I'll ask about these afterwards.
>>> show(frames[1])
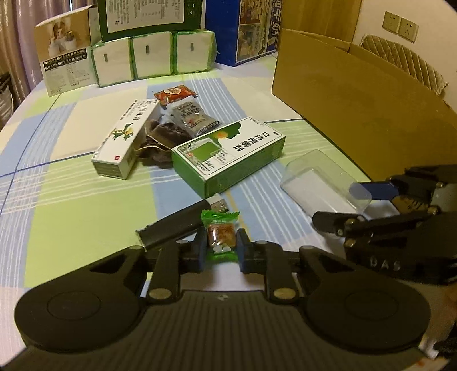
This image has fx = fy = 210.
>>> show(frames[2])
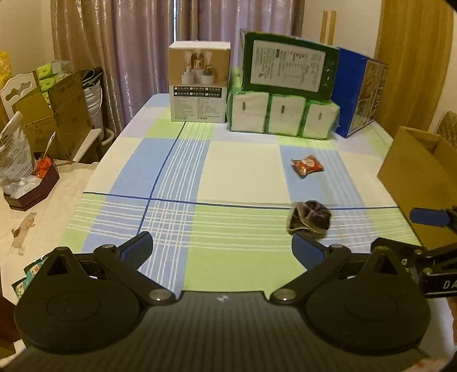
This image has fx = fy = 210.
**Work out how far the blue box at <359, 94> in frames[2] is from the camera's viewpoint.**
41.0 cm

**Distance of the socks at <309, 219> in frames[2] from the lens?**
25.9 cm

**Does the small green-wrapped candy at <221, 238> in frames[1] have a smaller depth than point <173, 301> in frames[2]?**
no

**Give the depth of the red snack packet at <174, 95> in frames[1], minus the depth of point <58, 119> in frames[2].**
-44.3 cm

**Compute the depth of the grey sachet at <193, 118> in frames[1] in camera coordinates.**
25.2 cm

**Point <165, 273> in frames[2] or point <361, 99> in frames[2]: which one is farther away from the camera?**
point <361, 99> in frames[2]

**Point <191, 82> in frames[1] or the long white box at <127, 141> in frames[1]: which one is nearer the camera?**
the long white box at <127, 141> in frames[1]

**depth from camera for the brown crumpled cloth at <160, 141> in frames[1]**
20.1 cm

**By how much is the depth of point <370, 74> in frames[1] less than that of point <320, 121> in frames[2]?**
26.1 cm

